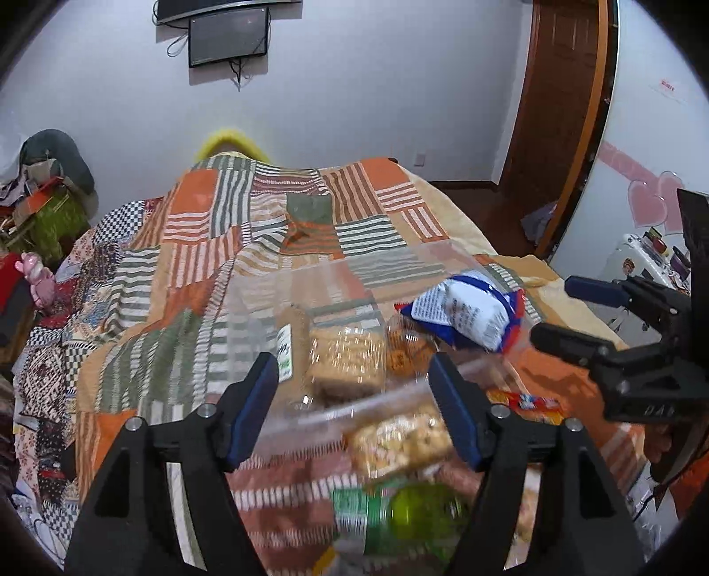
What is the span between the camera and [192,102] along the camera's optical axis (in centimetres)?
95.9

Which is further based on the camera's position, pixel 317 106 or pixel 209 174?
pixel 317 106

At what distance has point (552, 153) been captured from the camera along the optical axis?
55.57 inches

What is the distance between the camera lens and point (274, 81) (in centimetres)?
106.9

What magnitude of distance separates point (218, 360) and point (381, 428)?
18.6 cm

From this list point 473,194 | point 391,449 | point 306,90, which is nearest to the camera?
point 391,449

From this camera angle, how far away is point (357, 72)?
117.4 cm

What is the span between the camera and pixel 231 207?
1.807 ft

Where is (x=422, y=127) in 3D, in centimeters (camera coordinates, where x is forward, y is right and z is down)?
(156.7, 44.7, -107.0)

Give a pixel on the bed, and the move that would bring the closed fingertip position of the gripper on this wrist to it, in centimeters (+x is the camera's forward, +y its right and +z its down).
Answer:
[146, 283], offset (27.9, -40.1, -4.1)

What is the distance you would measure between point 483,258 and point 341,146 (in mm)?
1388

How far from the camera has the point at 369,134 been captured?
4.912 ft

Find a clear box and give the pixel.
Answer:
(266, 310)

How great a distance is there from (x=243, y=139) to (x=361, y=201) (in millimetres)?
1042

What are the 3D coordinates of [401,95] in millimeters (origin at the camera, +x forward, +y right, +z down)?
(1358, 281, -1175)

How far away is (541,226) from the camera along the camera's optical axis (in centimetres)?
142.3

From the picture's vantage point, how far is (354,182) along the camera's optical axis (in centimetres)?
68.3

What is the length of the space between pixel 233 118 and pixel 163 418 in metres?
1.447

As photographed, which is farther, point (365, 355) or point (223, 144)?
point (223, 144)
